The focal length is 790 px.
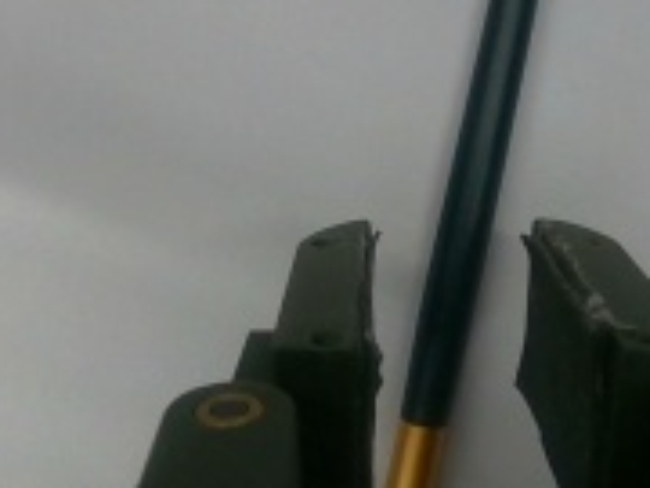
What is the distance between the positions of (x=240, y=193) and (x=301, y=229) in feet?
0.036

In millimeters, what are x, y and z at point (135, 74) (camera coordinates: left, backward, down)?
(29, -127, -26)

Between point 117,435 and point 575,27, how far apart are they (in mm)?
97

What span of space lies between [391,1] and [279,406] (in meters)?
0.068

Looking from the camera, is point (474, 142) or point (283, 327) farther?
point (474, 142)

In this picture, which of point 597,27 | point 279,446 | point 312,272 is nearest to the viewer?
point 279,446

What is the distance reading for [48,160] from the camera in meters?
0.131

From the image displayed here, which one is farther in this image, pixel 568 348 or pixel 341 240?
pixel 341 240

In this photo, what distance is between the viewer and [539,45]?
0.115 metres

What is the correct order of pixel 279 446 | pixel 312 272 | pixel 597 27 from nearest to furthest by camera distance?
pixel 279 446 < pixel 312 272 < pixel 597 27

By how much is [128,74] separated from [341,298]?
60 mm

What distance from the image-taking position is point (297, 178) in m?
0.123

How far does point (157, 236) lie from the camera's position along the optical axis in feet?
0.421

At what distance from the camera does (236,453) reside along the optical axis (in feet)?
0.227

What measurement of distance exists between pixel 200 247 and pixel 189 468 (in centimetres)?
6.3

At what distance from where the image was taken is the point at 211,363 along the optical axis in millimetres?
129

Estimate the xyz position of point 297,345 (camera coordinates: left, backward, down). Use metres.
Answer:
(0.003, -0.080, 0.010)

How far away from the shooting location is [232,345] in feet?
0.418

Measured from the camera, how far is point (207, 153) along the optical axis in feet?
0.413

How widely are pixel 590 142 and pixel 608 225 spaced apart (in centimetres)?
1.3

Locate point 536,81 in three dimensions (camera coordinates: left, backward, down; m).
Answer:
(-0.031, -0.116, -0.024)

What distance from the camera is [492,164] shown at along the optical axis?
11.6 centimetres

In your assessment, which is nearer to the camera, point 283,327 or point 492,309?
point 283,327
